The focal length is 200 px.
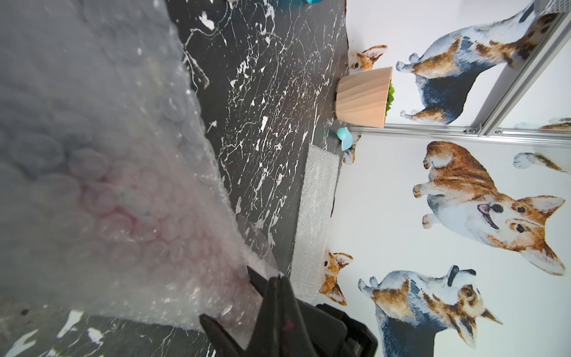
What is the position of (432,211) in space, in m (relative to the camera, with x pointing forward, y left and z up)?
(0.658, -0.506, -0.116)

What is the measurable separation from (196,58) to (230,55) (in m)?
0.04

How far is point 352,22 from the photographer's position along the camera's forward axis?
1.765ft

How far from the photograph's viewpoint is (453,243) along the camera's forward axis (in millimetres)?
605

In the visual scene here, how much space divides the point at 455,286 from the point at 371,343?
0.65 metres

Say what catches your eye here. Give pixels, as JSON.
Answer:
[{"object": "film", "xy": [123, 200]}]

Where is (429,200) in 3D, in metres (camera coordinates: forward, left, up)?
(0.674, -0.509, -0.083)

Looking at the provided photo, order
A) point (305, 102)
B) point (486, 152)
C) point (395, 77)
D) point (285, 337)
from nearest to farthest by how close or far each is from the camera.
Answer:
1. point (285, 337)
2. point (305, 102)
3. point (395, 77)
4. point (486, 152)

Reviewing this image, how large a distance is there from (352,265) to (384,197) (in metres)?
0.25

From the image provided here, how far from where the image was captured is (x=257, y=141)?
0.25 m

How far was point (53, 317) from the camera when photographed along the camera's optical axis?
10.5 centimetres

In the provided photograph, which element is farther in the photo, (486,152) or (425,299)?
(486,152)

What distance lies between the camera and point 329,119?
504 millimetres

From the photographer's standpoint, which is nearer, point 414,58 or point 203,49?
point 203,49

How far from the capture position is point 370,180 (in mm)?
771

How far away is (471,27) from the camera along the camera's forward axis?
465 millimetres

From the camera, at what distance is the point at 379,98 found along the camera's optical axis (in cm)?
45.5

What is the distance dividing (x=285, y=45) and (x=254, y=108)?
10.6 centimetres
